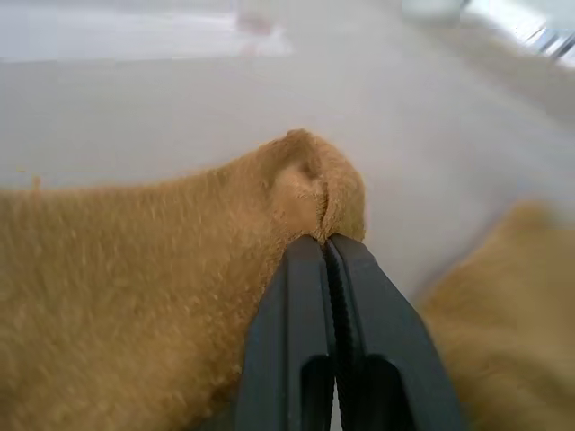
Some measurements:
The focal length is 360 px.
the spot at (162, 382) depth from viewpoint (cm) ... 7.3
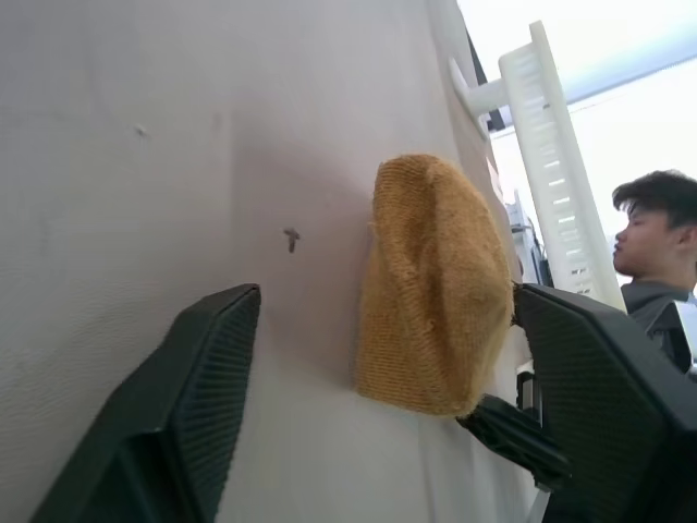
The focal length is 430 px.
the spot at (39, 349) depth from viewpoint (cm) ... 6.6
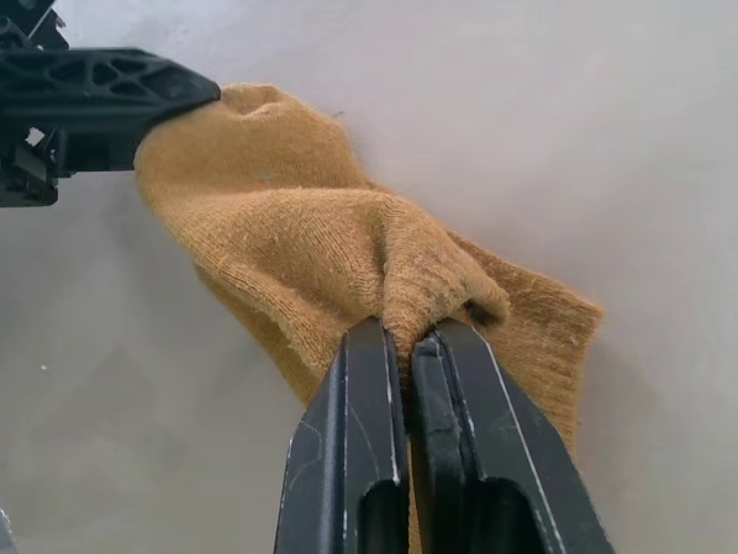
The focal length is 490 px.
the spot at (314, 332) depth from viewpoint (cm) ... 10.2
